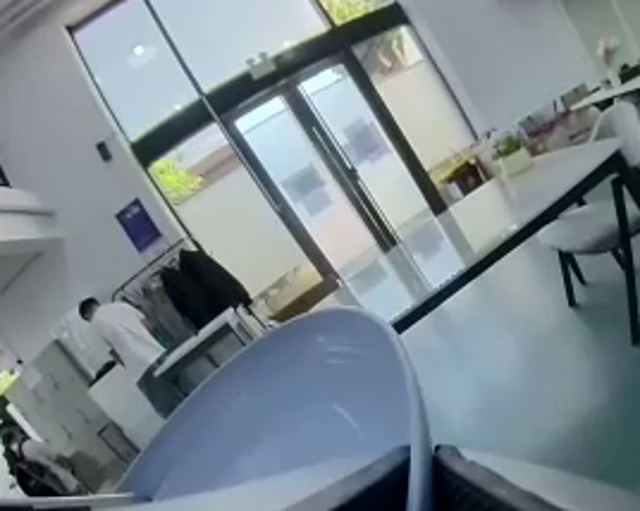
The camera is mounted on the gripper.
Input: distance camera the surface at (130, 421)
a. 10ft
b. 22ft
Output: a.
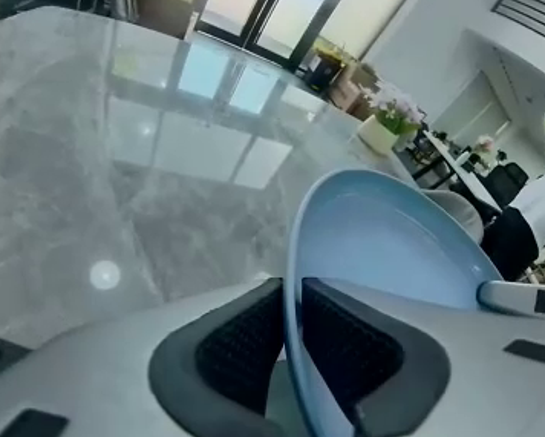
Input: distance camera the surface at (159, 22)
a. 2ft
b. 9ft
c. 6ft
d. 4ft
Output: c.
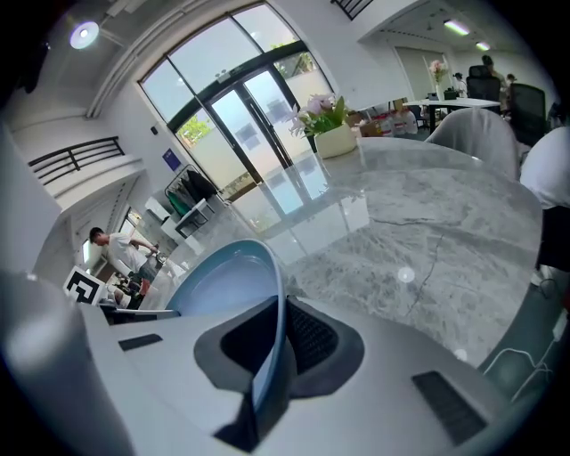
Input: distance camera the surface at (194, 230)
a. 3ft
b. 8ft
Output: b.
